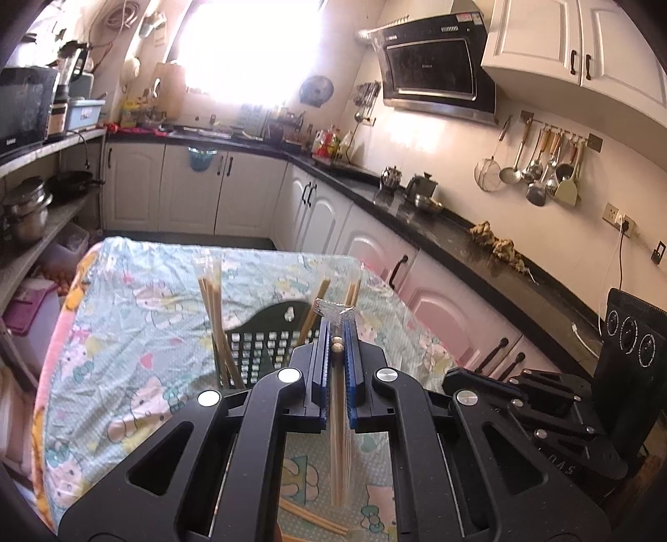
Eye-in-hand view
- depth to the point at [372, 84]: 171.7 centimeters
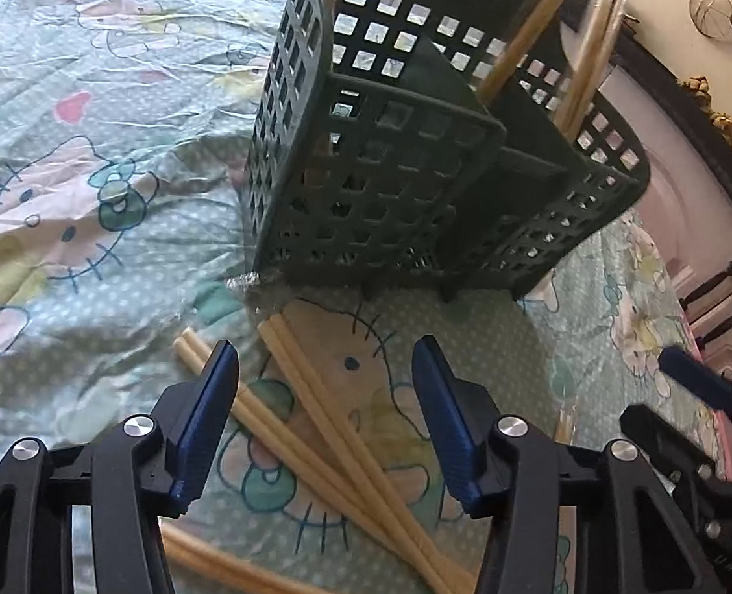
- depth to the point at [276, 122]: 12.4 centimeters
